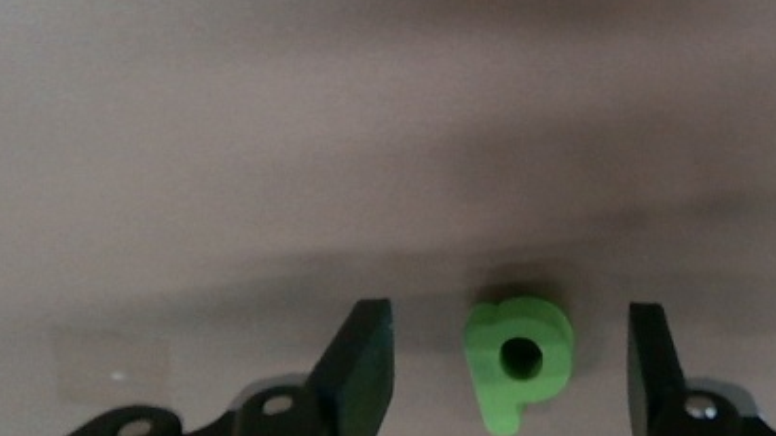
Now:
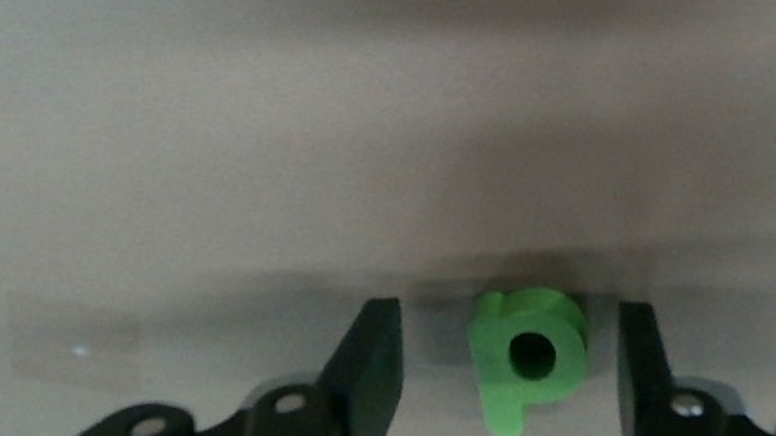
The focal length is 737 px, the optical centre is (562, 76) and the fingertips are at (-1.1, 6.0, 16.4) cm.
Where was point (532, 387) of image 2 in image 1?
[524, 387]
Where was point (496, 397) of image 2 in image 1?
[490, 397]
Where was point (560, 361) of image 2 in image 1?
[547, 362]
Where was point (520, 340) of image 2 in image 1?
[510, 344]
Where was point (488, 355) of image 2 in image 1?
[481, 358]
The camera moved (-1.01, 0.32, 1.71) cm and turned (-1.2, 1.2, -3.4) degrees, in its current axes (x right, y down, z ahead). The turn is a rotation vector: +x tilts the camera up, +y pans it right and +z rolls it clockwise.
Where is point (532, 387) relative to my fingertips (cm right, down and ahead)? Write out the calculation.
Same point in image 1: (524, 387)
Lens distortion: small
With the camera's turn undone = (524, 387) rotated by (1.2, -1.2, 3.4) degrees = (491, 366)
Parallax in x = 491 - 532 = -41 px
Pixels from centre = 491 - 562 = -71 px
Depth = (focal length * move right - pixels from centre * move ahead) / parallax = (737 * (-1.01) - (-71) * 1.71) / (-41) = (-744.37 - (-121.41)) / (-41) = -622.96 / (-41) = 15.2 cm
Right of the camera = (x - centre x) * depth / focal length = (532 - 562) * 15.2 / 737 = -0.6 cm
Down from the camera = (y - centre y) * depth / focal length = (387 - 76) * 15.2 / 737 = 6.4 cm
Offset = (right, down, depth) - fingertips = (-0.6, 6.4, 15.2) - (-1.1, 6.0, 16.4) = (0.5, 0.4, -1.2) cm
Would closing now pinch that exact spot? yes
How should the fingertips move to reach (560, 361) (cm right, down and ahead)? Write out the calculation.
Same point in image 1: (547, 362)
Lens distortion: small
With the camera's turn undone = (547, 362) rotated by (1.2, -1.2, 3.4) degrees = (515, 343)
Parallax in x = 515 - 560 = -45 px
Pixels from centre = 515 - 562 = -47 px
Depth = (focal length * move right - pixels from centre * move ahead) / parallax = (737 * (-1.01) - (-47) * 1.71) / (-45) = (-744.37 - (-80.37)) / (-45) = -664 / (-45) = 14.8 cm
Right of the camera = (x - centre x) * depth / focal length = (560 - 562) * 14.8 / 737 = 0.0 cm
Down from the camera = (y - centre y) * depth / focal length = (361 - 76) * 14.8 / 737 = 5.7 cm
Offset = (right, down, depth) - fingertips = (0.0, 5.7, 14.8) - (-1.1, 6.0, 16.4) = (1.1, -0.3, -1.6) cm
Would closing now pinch that exact spot? yes
